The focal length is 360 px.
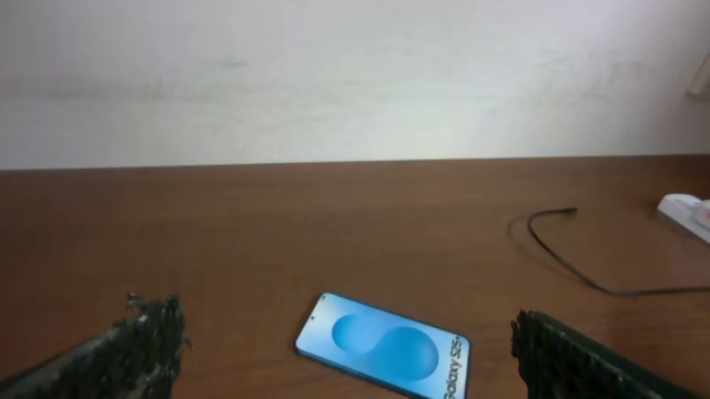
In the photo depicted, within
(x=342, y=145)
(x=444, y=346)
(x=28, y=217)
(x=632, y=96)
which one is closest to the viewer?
(x=444, y=346)

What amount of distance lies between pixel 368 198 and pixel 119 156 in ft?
1.360

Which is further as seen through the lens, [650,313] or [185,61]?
[185,61]

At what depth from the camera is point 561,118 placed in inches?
27.56

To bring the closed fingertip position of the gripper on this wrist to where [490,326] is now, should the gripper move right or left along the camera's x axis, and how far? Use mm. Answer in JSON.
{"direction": "right", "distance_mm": 143}

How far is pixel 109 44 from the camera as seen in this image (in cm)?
49.8

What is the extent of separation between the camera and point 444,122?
2.163 ft

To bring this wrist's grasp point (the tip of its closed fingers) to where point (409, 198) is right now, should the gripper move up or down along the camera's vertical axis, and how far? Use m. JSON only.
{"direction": "up", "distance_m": 0.036}

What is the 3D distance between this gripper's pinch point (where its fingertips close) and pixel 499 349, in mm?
317

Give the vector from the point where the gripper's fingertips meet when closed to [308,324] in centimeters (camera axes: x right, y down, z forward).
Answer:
(-4.6, 9.0, 26.2)

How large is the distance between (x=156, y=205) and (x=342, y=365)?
36.3cm

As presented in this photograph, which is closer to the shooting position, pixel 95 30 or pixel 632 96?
pixel 95 30

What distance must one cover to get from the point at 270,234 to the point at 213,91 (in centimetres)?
25.2

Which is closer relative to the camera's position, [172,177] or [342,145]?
[172,177]

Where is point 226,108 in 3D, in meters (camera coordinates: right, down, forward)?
(-0.206, -0.148, 0.575)

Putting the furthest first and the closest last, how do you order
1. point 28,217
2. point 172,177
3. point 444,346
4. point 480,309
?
1. point 172,177
2. point 28,217
3. point 480,309
4. point 444,346

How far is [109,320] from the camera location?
35.2 cm

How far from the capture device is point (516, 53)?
2.007 feet

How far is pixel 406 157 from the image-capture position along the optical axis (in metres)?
0.688

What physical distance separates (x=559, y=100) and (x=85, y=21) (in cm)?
77.6

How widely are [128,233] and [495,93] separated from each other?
2.039ft

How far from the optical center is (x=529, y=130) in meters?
0.703

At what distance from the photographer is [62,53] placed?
1.619 feet

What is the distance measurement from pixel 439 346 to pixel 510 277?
0.154 m

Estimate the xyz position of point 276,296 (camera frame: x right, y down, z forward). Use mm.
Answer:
(-86, 105, 393)

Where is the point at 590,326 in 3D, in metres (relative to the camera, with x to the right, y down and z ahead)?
(0.254, 0.136, 0.385)

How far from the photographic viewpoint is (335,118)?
2.030ft
